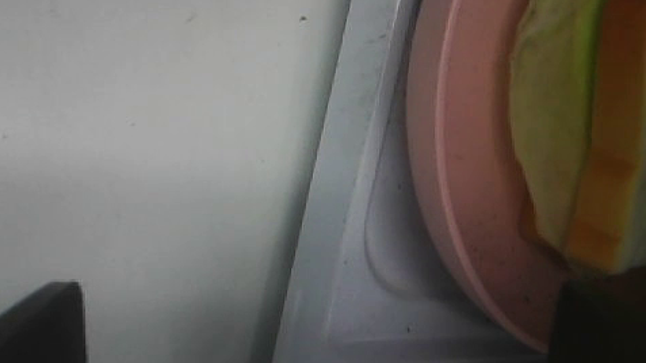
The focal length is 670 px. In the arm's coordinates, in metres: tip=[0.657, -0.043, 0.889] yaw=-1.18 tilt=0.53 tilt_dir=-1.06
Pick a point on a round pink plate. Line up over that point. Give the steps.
Round pink plate: pixel (470, 187)
Going straight down, the gripper lands at: (108, 139)
Error right in the picture ≈ 0.119 m
Error up in the picture ≈ -0.021 m
Picture right, in the arm's axes = (cos(yaw), sin(yaw)) = (cos(-1.18), sin(-1.18)) = (0.381, -0.925)
Picture up, in the arm's axes = (-sin(yaw), cos(yaw)) = (0.925, 0.381)
Move = error right × picture right + error up × picture up = 0.119 × (0.381, -0.925) + (-0.021) × (0.925, 0.381) = (0.026, -0.118) m
Goal = tip + move = (0.657, -0.043) + (0.026, -0.118) = (0.683, -0.161) m
Length of the move = √(0.026² + (-0.118)²) = 0.121 m
Already lined up (within 0.02 m)? 0.121 ≥ 0.02, so no
